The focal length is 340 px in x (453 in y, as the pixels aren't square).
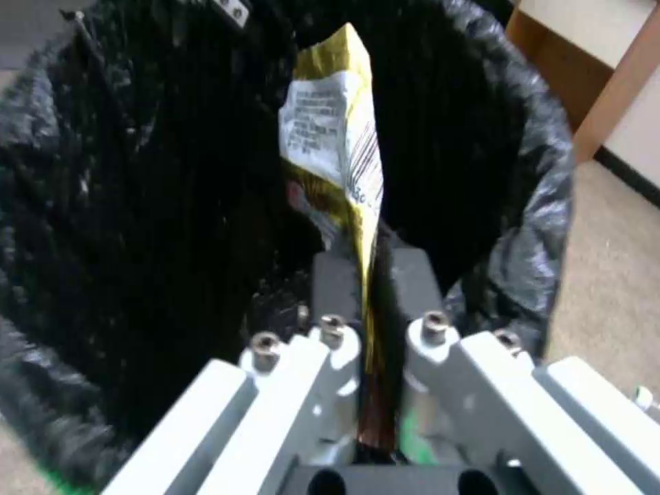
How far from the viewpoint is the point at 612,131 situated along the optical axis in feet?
4.27

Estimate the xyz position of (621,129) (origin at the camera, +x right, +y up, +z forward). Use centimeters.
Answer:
(111.9, 34.5, 128.3)

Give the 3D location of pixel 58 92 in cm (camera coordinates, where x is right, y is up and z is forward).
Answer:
(-15.3, 6.6, 18.6)

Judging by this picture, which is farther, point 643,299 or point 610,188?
point 610,188

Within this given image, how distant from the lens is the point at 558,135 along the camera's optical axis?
0.14 meters

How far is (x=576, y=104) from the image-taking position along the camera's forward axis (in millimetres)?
1350

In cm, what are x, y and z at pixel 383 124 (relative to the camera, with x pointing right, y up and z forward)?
(4.1, 7.2, 25.8)

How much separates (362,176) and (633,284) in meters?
1.11

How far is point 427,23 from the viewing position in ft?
0.70

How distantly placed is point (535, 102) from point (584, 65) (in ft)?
5.04

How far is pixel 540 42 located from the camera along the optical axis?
4.610 feet

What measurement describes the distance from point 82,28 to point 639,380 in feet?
3.17

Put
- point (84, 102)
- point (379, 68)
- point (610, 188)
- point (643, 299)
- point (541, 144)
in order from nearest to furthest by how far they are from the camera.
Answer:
point (541, 144)
point (84, 102)
point (379, 68)
point (643, 299)
point (610, 188)

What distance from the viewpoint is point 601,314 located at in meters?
0.78

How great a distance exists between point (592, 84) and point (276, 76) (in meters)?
1.54

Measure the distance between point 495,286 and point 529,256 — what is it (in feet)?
0.05

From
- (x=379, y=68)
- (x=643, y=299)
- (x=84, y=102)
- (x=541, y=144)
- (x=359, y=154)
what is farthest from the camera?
(x=643, y=299)

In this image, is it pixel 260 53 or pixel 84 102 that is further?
pixel 260 53

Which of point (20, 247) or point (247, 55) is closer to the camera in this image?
point (20, 247)

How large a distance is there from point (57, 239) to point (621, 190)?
164.1 centimetres

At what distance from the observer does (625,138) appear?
4.185 feet

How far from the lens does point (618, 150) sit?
4.255 ft

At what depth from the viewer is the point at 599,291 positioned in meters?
0.83
